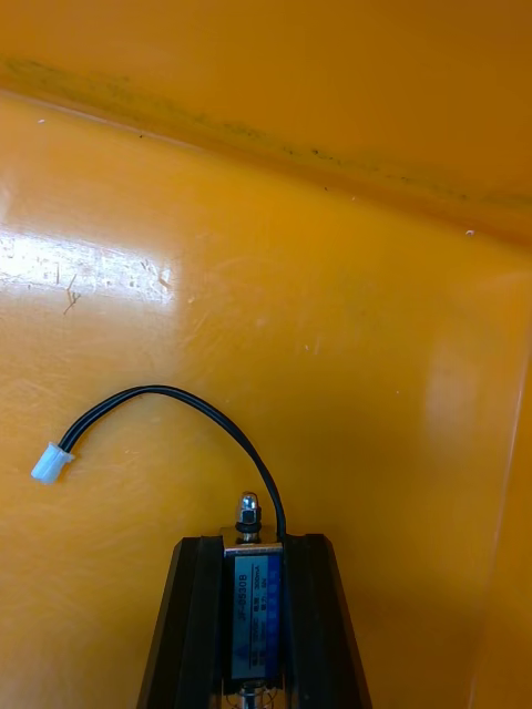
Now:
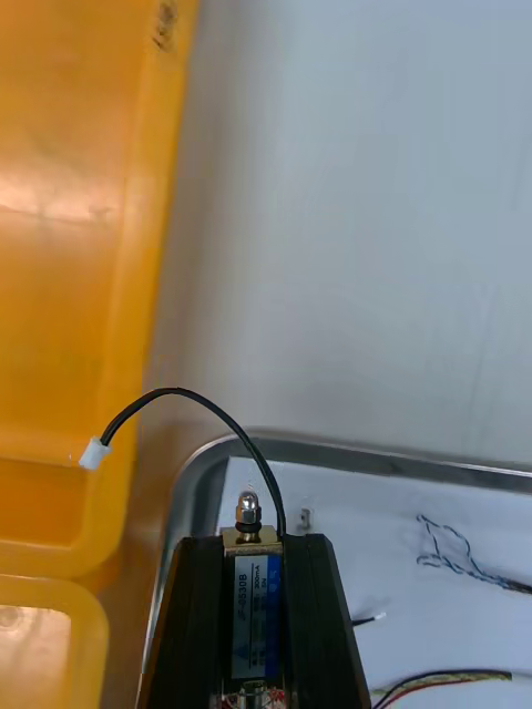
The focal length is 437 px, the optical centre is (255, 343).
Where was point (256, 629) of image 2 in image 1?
moved
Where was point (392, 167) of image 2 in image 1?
out of view
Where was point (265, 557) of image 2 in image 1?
moved
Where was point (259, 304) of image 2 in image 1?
out of view
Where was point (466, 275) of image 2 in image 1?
out of view
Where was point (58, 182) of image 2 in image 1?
hidden
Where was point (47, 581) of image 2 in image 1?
out of view
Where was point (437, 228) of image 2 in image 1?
out of view
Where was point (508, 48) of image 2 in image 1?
out of view
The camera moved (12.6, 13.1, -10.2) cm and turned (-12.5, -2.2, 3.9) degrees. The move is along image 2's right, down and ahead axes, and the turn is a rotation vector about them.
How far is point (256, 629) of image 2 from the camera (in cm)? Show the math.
In image 1: it moved, so can't triangulate
Estimated depth ≈ 9.0 cm
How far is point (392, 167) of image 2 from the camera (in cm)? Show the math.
In image 1: out of view, so can't triangulate
Estimated depth ≈ 24.3 cm
